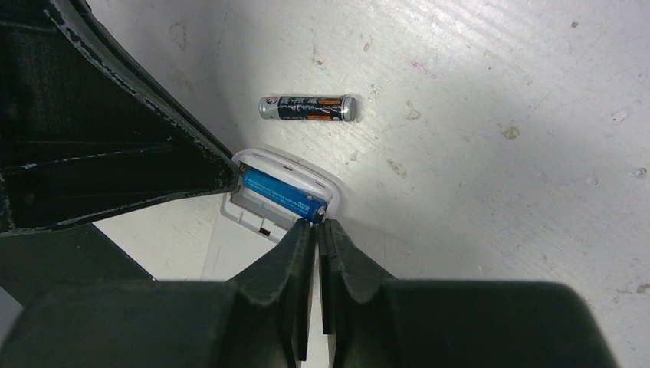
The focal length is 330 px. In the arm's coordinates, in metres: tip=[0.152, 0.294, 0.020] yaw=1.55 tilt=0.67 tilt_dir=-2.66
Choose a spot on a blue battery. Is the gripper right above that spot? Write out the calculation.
Blue battery: pixel (282, 194)
Going straight down, the gripper lands at: (325, 214)
Offset right in the image ≈ -0.015 m
Offset up in the image ≈ 0.013 m
Image right, in the arm's axes = (cos(yaw), sin(yaw)) = (cos(1.55), sin(1.55)) = (0.021, 1.000)
Image up, in the arm's axes = (-sin(yaw), cos(yaw)) = (-1.000, 0.021)
Move = offset right × image right + offset up × image up = -0.015 × (0.021, 1.000) + 0.013 × (-1.000, 0.021) = (-0.013, -0.015) m
New position = tip + move = (0.152, 0.294) + (-0.013, -0.015) = (0.139, 0.279) m
Distance to move = √((-0.013)² + (-0.015)²) = 0.01985 m
Lined up (within 0.02 m)? 0.01985 < 0.02, so yes
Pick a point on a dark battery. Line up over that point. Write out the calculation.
Dark battery: pixel (308, 106)
Going straight down, the gripper lands at: (325, 214)
Offset right in the image ≈ -0.004 m
Offset up in the image ≈ 0.052 m
Image right, in the arm's axes = (cos(yaw), sin(yaw)) = (cos(1.55), sin(1.55)) = (0.021, 1.000)
Image up, in the arm's axes = (-sin(yaw), cos(yaw)) = (-1.000, 0.021)
Move = offset right × image right + offset up × image up = -0.004 × (0.021, 1.000) + 0.052 × (-1.000, 0.021) = (-0.052, -0.003) m
New position = tip + move = (0.152, 0.294) + (-0.052, -0.003) = (0.100, 0.291) m
Distance to move = √((-0.052)² + (-0.003)²) = 0.052 m
Lined up to begin with (within 0.02 m)? 0.052 ≥ 0.02, so no
